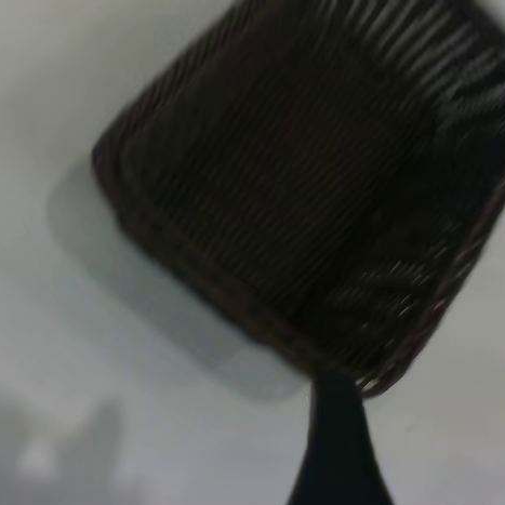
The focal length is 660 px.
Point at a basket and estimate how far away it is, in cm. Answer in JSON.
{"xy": [309, 183], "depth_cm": 45.5}
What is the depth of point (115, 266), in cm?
40.2
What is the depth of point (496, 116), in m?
0.436
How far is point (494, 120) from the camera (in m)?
0.435
